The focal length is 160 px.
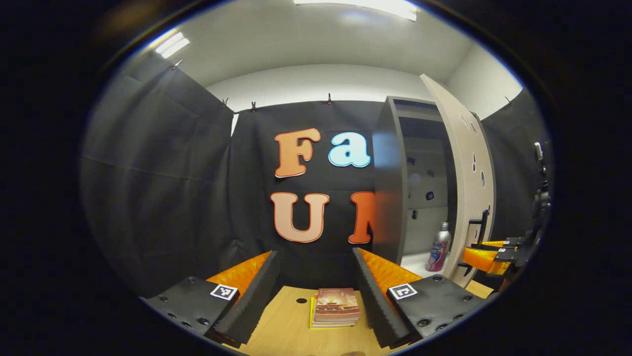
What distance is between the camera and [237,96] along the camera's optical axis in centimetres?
158.6

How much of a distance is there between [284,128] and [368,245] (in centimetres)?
92.1

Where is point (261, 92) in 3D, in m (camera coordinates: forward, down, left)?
(1.536, -1.185, 0.640)

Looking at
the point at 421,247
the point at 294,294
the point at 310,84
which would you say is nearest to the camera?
the point at 421,247

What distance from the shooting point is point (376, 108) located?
916 mm

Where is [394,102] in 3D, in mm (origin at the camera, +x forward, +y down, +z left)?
(412, -287, -260)

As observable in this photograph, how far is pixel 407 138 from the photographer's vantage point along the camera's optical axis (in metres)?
0.641

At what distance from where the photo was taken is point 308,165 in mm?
848

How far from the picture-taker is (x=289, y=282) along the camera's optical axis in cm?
79.1

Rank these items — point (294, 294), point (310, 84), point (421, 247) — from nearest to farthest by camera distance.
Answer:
point (421, 247) → point (294, 294) → point (310, 84)

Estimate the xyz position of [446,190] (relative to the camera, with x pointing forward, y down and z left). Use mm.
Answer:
(545, 58, -611)

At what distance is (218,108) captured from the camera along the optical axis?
2.655 ft

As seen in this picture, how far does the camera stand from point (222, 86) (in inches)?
64.72

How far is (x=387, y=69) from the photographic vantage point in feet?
4.319

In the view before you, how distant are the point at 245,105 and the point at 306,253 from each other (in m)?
1.372

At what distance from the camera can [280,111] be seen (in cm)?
100.7

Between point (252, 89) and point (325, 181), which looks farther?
point (252, 89)

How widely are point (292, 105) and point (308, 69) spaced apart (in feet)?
3.359

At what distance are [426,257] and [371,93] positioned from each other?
161.7cm

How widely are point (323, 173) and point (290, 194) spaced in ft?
0.702

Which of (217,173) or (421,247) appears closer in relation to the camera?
(421,247)

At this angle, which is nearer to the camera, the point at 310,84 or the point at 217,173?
the point at 217,173

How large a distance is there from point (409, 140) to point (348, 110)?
494 mm
